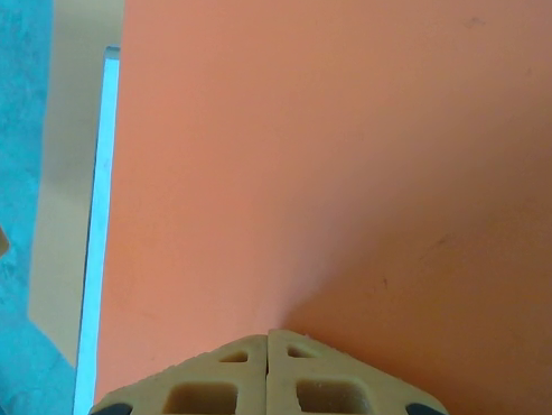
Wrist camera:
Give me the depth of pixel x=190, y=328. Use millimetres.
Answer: 111 mm
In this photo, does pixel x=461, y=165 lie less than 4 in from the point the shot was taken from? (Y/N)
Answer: Y
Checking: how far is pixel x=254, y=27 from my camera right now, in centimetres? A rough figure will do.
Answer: 9 cm
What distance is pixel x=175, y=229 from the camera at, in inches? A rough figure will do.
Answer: 4 in
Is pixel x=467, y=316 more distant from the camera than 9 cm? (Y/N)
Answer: N
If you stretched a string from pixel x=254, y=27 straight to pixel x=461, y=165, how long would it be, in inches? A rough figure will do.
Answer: 2 in
